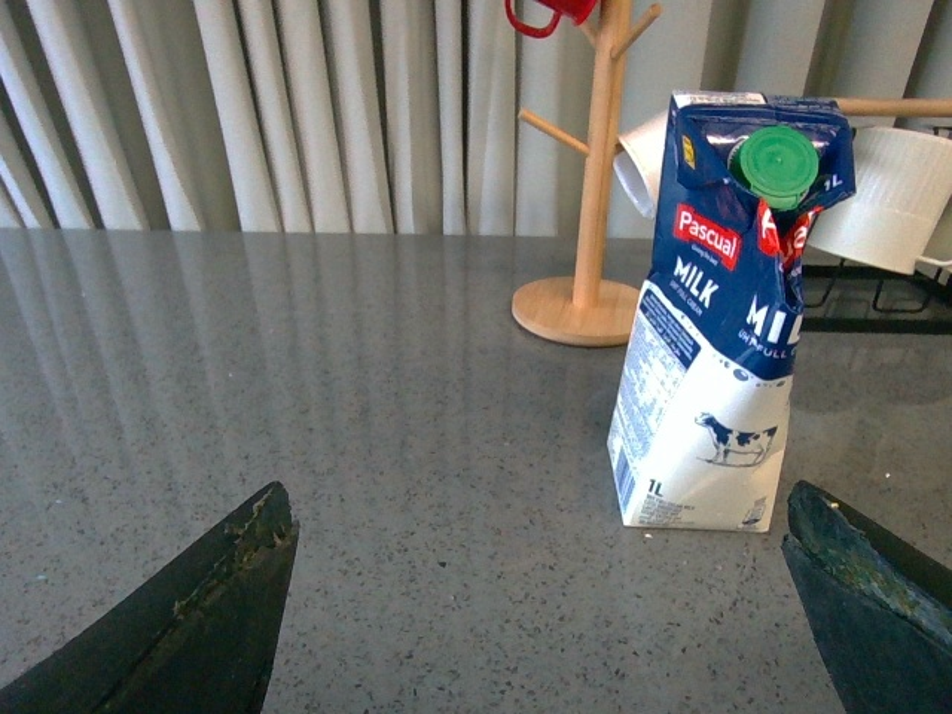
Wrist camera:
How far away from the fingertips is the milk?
17 cm.
